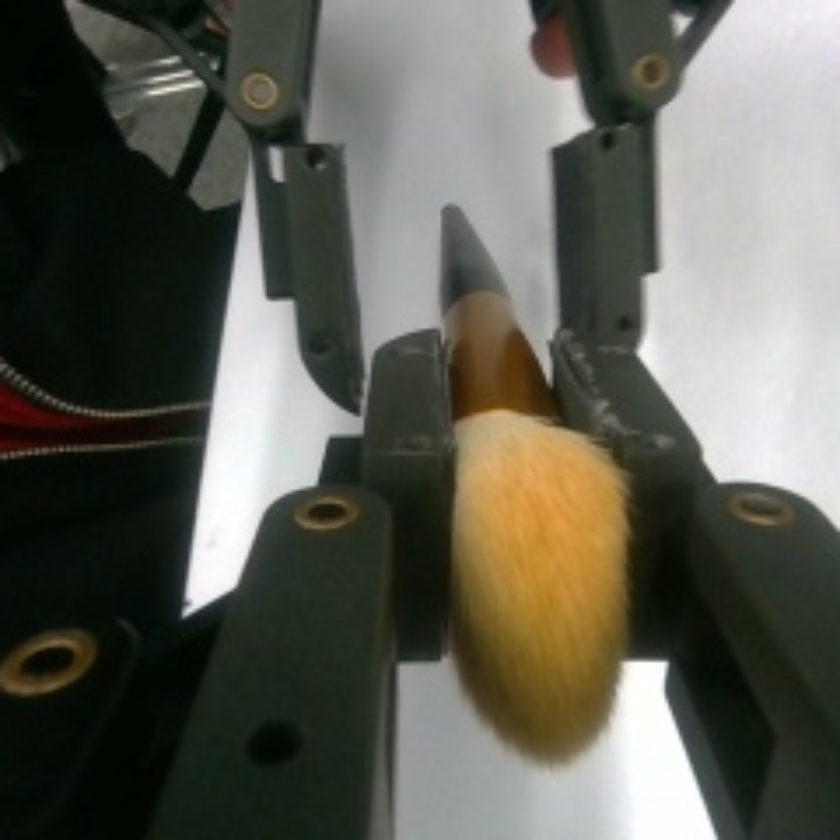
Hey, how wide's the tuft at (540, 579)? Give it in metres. ~0.018 metres
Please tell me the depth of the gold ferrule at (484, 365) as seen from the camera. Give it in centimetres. ~10.3 centimetres
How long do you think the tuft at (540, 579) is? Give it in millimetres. ~35 millimetres
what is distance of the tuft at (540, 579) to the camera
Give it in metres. ~0.074 metres
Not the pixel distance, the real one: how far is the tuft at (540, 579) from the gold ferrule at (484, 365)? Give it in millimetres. ~37 millimetres
